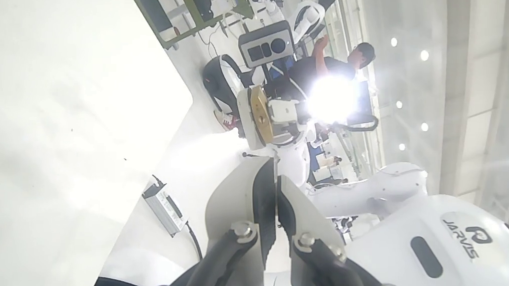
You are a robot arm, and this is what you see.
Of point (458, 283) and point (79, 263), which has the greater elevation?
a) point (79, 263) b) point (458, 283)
b)
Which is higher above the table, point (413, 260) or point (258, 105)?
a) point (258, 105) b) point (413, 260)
b)
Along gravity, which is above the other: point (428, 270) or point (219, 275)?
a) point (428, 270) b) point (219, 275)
a)
